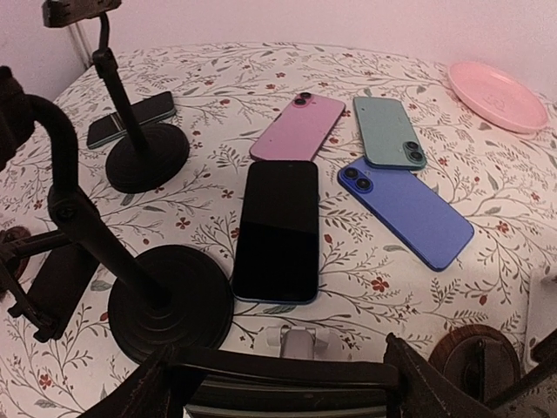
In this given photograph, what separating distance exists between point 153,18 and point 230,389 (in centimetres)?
70.4

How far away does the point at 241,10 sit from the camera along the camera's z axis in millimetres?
493

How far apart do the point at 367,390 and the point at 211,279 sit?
180 millimetres

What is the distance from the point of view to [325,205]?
0.941 ft

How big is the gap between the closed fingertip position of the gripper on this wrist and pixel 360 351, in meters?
0.14

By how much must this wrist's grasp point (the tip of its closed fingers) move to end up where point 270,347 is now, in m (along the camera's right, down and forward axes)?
(-0.008, 0.053, 0.115)

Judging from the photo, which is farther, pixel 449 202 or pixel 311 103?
pixel 311 103

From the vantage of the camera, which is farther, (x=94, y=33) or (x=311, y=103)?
(x=94, y=33)

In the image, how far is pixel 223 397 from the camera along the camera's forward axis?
3.14 inches

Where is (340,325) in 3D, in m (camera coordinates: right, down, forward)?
(0.048, 0.092, 0.217)

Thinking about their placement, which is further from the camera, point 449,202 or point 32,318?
point 449,202

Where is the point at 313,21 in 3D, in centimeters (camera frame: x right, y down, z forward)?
(6.5, -35.2, 48.4)

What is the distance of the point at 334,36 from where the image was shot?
49.9 centimetres

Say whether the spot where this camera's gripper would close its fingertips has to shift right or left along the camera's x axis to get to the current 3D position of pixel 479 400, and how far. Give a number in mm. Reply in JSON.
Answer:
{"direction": "right", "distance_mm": 140}

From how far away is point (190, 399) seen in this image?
0.08 metres

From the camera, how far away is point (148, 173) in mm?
311

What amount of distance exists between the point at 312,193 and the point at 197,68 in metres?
0.36

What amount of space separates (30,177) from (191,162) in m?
0.29

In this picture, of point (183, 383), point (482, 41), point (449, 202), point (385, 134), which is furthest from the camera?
point (482, 41)

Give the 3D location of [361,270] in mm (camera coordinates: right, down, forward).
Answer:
(70, 54, 244)

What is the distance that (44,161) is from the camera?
36.8 cm

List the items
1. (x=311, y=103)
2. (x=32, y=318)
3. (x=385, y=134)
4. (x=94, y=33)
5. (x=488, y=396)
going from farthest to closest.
(x=94, y=33)
(x=311, y=103)
(x=385, y=134)
(x=32, y=318)
(x=488, y=396)

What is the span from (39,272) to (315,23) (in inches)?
23.03

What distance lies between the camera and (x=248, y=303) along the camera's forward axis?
231 millimetres

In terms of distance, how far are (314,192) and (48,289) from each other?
291 mm

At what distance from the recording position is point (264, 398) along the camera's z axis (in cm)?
7.8

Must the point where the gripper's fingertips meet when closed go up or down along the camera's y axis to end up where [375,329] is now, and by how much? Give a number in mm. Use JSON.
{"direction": "down", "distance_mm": 44}
